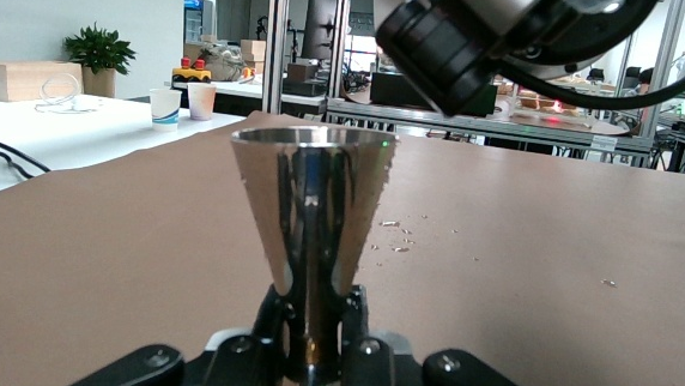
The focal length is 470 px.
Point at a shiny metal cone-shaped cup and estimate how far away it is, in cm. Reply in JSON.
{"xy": [313, 180], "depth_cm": 10.2}
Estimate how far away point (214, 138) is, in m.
0.931
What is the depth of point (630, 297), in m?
0.440
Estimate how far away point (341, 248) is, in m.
0.112
